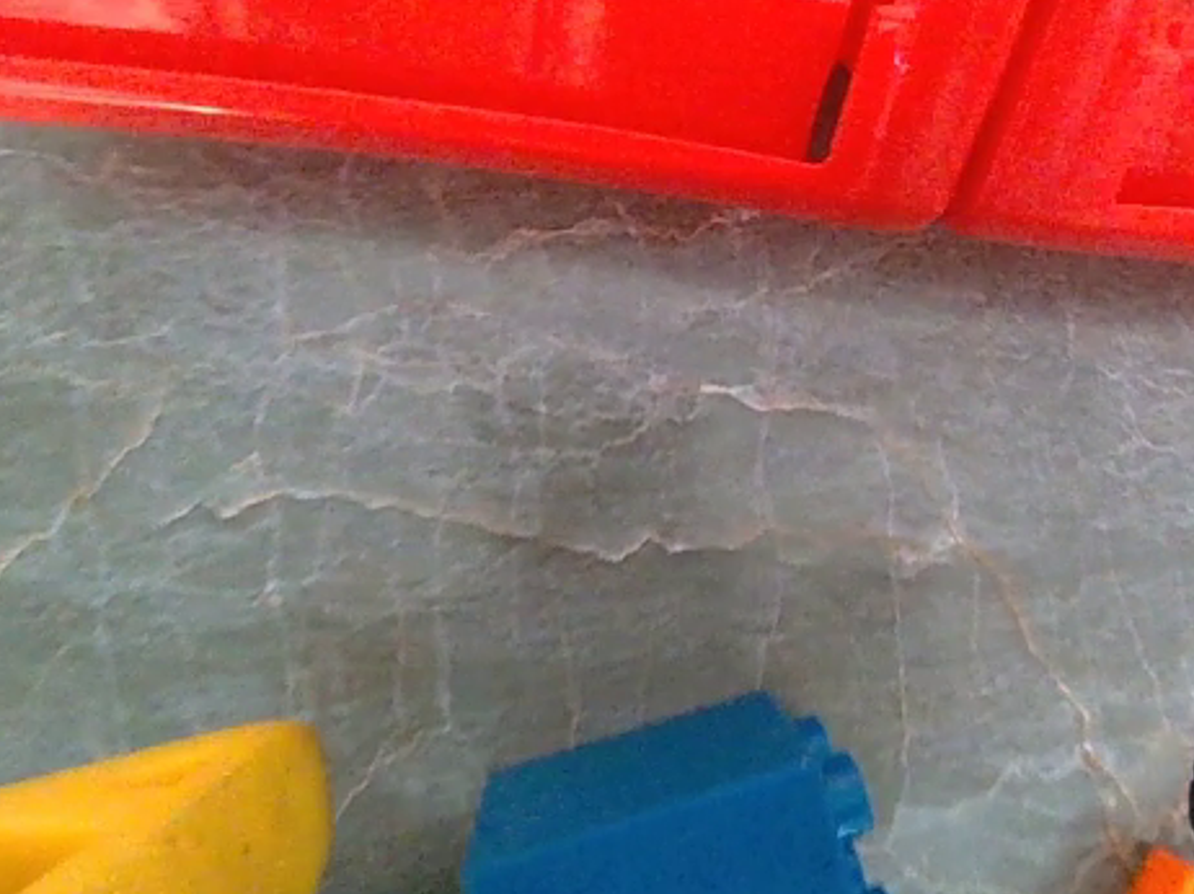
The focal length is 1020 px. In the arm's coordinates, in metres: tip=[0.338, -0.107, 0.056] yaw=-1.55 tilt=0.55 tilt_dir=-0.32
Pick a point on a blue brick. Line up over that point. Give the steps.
Blue brick: at (675, 874)
Where the gripper would land: (688, 678)
Offset right in the picture ≈ -0.005 m
Offset up in the picture ≈ -0.013 m
Picture right, in the arm's axes = (cos(yaw), sin(yaw)) = (cos(-1.55), sin(-1.55)) = (0.021, -1.000)
Picture up, in the arm's axes = (-sin(yaw), cos(yaw)) = (1.000, 0.021)
Move = offset right * picture right + offset up * picture up = -0.005 * (0.021, -1.000) + (-0.013) * (1.000, 0.021) = (-0.013, 0.005) m
Goal = tip + move = (0.338, -0.107) + (-0.013, 0.005) = (0.325, -0.102) m
Length of the move = sqrt((-0.013)^2 + 0.005^2) = 0.014 m
Lined up to begin with (within 0.02 m)? 0.014 < 0.02, so yes
